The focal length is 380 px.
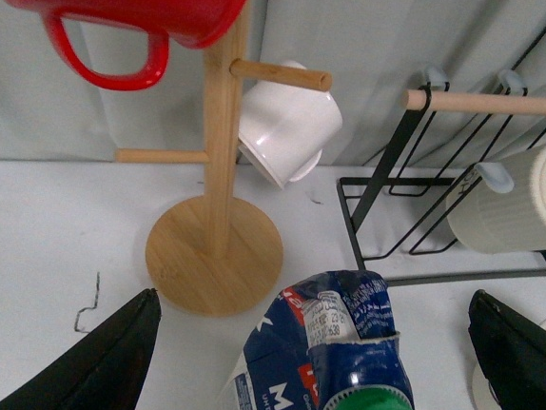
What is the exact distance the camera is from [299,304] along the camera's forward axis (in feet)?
0.553

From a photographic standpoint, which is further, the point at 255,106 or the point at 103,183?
the point at 103,183

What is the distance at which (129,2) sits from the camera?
12.5 centimetres

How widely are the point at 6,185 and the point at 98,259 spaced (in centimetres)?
13.0

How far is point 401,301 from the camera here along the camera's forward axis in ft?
1.186

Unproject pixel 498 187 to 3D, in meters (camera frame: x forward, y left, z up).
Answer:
(0.243, -0.145, 0.011)

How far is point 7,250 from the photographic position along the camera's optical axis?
0.333 m

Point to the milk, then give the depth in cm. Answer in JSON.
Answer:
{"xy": [344, 351], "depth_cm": 11.7}

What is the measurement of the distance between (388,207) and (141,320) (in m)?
0.373

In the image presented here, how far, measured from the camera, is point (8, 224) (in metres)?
0.348

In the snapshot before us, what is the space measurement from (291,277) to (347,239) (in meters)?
0.077

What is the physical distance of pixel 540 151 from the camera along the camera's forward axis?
0.258m

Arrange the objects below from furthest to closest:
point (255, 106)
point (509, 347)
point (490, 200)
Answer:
point (490, 200)
point (255, 106)
point (509, 347)

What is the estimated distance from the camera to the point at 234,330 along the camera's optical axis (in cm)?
32.0

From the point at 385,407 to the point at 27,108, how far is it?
0.346 metres

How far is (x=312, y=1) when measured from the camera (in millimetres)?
252

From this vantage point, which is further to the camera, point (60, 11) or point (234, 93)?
point (234, 93)

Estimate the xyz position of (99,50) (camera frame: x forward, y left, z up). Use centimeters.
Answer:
(26.5, 12.1, 10.7)
